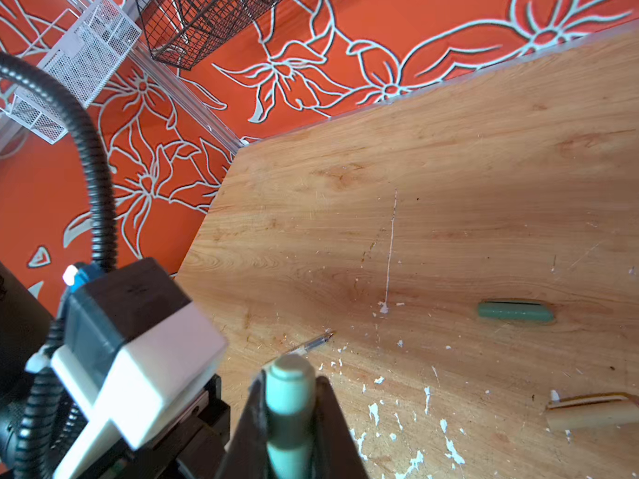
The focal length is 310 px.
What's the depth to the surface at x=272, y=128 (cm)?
Approx. 81.9 cm
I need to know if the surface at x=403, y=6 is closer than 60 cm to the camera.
Yes
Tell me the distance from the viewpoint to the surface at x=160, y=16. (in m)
Approx. 0.595 m
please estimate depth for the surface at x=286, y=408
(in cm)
Approx. 7.6 cm
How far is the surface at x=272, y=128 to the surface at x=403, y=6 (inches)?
Approx. 17.3 in
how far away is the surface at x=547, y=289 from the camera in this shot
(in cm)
Approx. 31.9 cm
